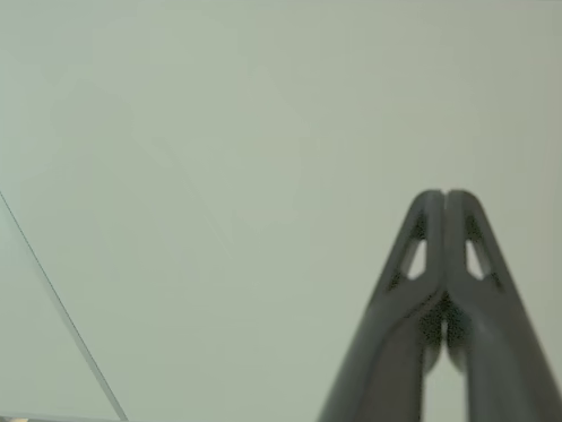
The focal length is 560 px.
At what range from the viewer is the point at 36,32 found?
34.44 inches

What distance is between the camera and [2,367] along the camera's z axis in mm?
1453

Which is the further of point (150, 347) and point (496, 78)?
point (150, 347)

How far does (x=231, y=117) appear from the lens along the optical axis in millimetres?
853

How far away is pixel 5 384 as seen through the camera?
149.3 centimetres

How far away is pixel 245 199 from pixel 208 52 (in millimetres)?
244

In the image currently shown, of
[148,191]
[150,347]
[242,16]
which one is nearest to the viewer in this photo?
[242,16]

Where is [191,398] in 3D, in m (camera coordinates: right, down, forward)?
(-0.182, 0.405, 1.334)

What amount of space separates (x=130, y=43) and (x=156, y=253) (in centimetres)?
39.3

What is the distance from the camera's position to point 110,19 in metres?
0.825

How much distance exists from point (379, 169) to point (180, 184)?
1.083 ft

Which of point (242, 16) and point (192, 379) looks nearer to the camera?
point (242, 16)

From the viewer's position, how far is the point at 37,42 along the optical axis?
886 mm

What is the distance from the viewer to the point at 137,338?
125.4 cm

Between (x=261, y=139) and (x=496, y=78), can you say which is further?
(x=261, y=139)

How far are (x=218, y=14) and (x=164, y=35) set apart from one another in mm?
90

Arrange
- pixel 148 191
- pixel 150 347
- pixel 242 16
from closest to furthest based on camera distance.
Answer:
pixel 242 16 → pixel 148 191 → pixel 150 347

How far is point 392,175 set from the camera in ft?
2.672

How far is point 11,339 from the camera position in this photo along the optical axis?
137.7cm

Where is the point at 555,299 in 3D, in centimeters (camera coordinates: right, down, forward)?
(44.9, 15.3, 85.9)

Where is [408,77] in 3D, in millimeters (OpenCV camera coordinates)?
(162, -176, 712)

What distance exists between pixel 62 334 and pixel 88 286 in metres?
0.180

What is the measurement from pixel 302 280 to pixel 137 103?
38.5cm
